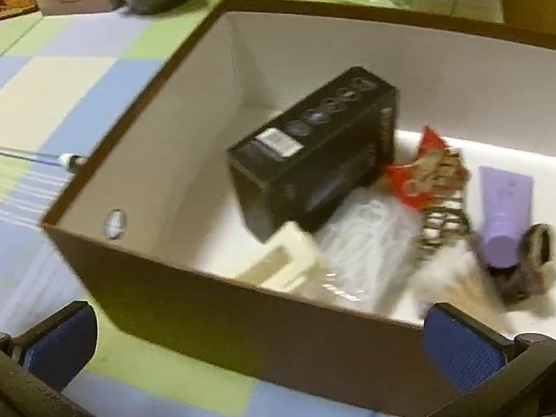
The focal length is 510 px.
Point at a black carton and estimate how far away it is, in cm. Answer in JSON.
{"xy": [315, 152], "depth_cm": 31.5}
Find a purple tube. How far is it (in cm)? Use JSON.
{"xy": [503, 212], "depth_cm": 30.9}
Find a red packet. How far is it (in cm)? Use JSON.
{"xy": [422, 165], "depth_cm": 35.7}
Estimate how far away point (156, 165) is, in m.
0.349
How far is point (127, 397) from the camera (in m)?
0.299
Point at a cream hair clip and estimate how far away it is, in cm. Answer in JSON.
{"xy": [281, 259], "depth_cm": 30.2}
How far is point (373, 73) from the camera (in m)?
0.358
